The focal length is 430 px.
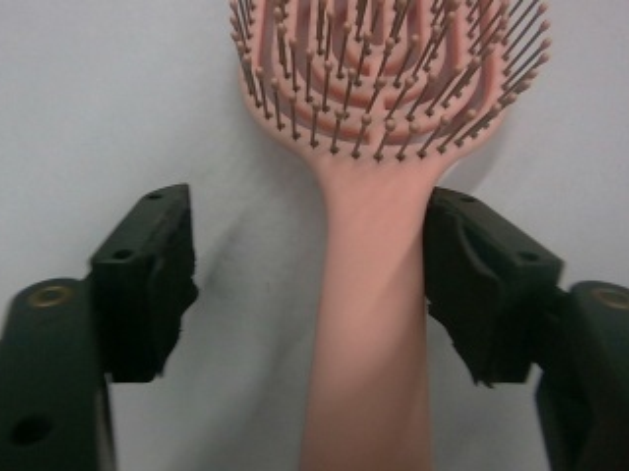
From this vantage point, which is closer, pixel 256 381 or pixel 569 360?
pixel 569 360

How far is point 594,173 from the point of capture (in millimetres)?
118

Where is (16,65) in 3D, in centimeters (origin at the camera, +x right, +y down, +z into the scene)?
(-9.1, -5.2, 12.3)

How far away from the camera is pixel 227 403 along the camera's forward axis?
0.342 feet

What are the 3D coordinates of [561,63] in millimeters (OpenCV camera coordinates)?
(68, -48, 125)

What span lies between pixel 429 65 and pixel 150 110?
77mm

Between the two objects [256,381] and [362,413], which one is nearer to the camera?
[362,413]

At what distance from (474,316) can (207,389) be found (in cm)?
6.6

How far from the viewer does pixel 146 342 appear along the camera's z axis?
0.071 m

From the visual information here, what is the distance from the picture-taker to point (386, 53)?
0.090 metres

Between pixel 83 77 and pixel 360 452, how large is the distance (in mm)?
125

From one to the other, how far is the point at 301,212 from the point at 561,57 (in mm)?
85

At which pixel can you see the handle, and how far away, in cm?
(372, 295), 8.5 cm

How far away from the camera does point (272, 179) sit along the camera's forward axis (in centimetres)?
11.7

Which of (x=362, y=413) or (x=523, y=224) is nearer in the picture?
(x=362, y=413)

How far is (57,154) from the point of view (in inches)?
4.61

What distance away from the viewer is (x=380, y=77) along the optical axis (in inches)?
3.54

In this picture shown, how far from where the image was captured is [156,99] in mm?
121
